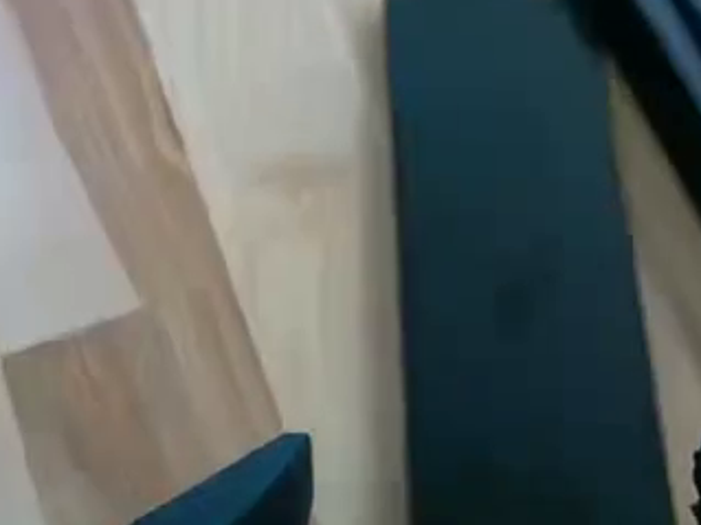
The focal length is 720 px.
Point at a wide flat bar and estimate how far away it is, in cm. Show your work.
Location: (535, 394)
Endpoints: (404, 373), (649, 356)
Apparent size = √((649 - 404)² + (373 - 356)²) = 246 px
Real size ≈ 4.8 cm
Distance = focal length · real size / apparent size = 720 · 4.8 / 246 = 14.0 cm
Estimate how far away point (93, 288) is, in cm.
14.4
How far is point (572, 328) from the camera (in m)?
0.14
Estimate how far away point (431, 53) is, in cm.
15.8
